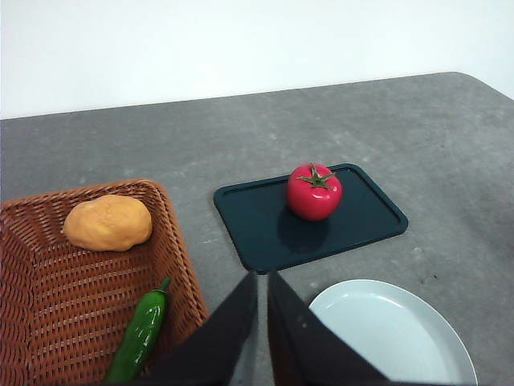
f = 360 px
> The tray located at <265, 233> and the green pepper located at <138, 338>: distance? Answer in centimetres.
roughly 21.8cm
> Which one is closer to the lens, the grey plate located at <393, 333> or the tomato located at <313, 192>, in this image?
The grey plate is closer to the camera.
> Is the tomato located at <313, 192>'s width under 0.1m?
Yep
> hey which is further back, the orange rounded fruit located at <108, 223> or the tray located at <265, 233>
The tray is further away.
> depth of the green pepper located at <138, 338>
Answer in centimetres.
About 34.3cm from the camera.
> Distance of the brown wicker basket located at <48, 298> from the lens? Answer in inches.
Close to 15.6in.
